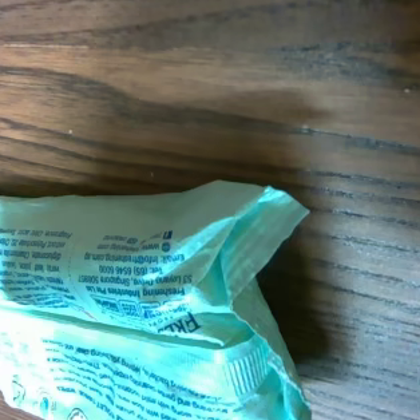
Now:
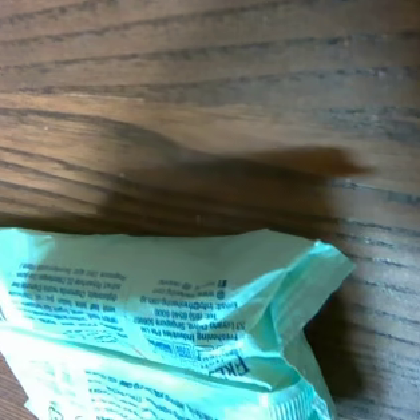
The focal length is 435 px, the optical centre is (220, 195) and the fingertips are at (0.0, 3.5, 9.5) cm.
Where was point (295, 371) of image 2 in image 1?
[247, 325]
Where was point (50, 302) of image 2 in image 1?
out of view
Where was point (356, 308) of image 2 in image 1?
[317, 263]
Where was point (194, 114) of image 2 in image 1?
[141, 60]
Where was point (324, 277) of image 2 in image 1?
[276, 225]
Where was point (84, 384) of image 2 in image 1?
[42, 354]
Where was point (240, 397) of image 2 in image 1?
[192, 356]
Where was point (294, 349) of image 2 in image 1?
[246, 303]
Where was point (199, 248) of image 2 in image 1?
[150, 203]
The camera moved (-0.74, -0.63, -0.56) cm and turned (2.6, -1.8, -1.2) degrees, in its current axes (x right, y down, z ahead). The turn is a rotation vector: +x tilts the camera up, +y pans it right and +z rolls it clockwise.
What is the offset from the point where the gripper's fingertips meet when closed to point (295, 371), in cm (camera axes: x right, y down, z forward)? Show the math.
Match in image 1: (247, 325)
Lens distortion: small
Corrected for the turn = (247, 325) rotated by (-2.6, 1.8, 1.2) degrees = (258, 348)
Shift in x = 258 - 295 = -37 px
Pixels from centre = 258 - 220 = 38 px
Depth = (focal length × move right - pixels from centre × move ahead) / shift = (435 × (-0.74) - 38 × (-0.56)) / (-37) = (-321.9 - (-21.28)) / (-37) = -300.62 / (-37) = 8.1 cm
Right of the camera = (x - centre x) × depth / focal length = (295 - 220) × 8.1 / 435 = 1.4 cm
Down from the camera = (y - centre y) × depth / focal length = (371 - 195) × 8.1 / 435 = 3.3 cm
Offset = (right, down, depth) - fingertips = (1.4, 3.3, 8.1) - (0.0, 3.5, 9.5) = (1.4, -0.2, -1.4) cm
Would the fingertips close on that exact spot? yes
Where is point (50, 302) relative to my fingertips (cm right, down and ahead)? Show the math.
Match in image 1: out of view, so can't triangulate
Depth ≈ 10.6 cm
Right of the camera = (x - centre x) × depth / focal length = (50 - 220) × 10.6 / 435 = -4.1 cm
Down from the camera = (y - centre y) × depth / focal length = (302 - 195) × 10.6 / 435 = 2.6 cm
Offset = (right, down, depth) - fingertips = (-4.1, 2.6, 10.6) - (0.0, 3.5, 9.5) = (-4.1, -0.9, 1.1) cm
Would the fingertips close on that exact spot? maybe
